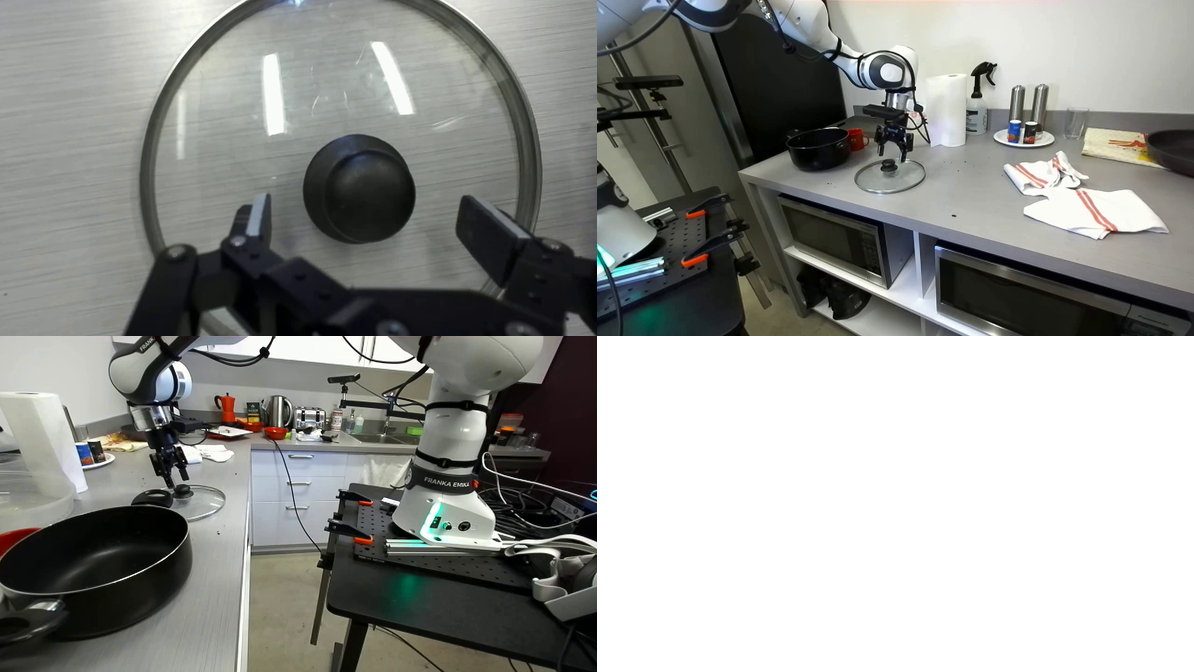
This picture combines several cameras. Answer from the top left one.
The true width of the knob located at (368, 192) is 2.3 inches.
